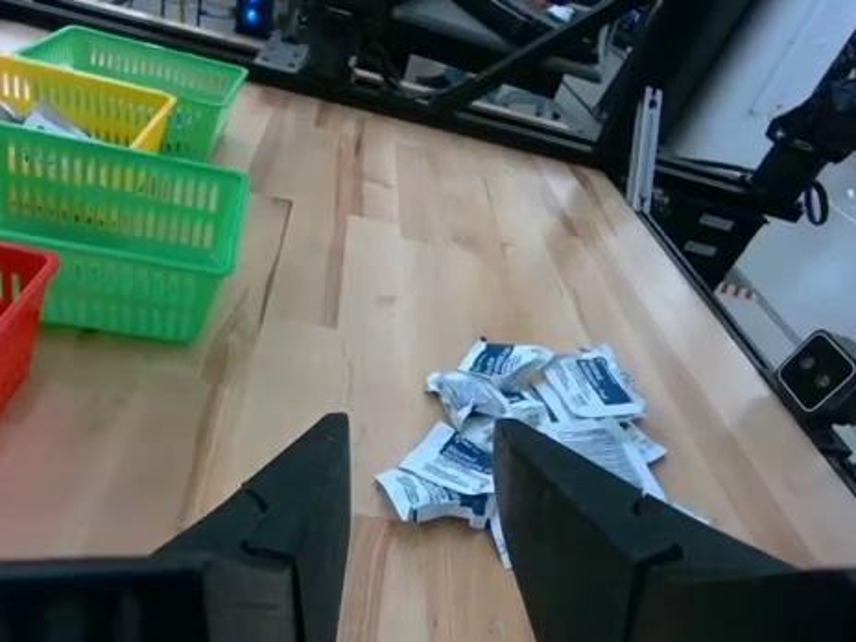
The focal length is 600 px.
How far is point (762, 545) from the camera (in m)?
0.306
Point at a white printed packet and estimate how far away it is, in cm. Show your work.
Position in the image: (425, 500)
Edges: (384, 490), (488, 518)
Span in pixels = √((488 - 384)² + (518 - 490)²) = 108 px
True span ≈ 4.9 cm
Distance from the camera = focal length · true span / span in pixels = 600 · 4.9 / 108 = 27.2 cm
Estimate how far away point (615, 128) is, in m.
0.741
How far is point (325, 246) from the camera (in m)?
0.446
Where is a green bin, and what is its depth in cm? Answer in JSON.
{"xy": [137, 213], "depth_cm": 37.2}
